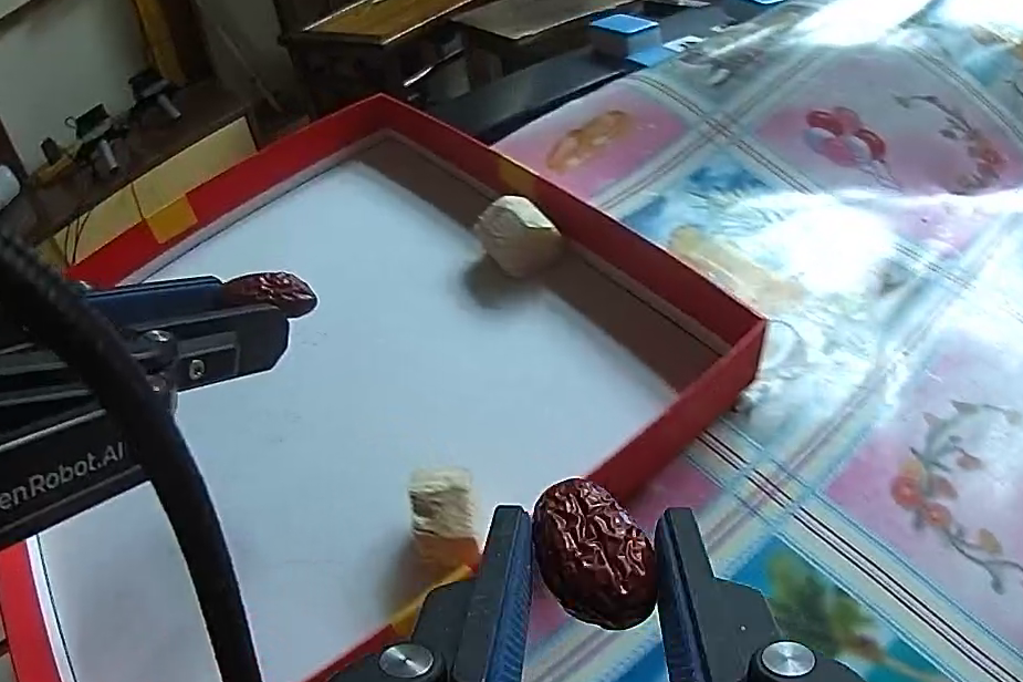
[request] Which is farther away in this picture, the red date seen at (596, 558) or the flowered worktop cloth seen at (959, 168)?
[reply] the flowered worktop cloth
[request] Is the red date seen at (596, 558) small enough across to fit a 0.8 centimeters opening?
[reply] no
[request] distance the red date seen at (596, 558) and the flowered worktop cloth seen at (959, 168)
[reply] 12.7 inches
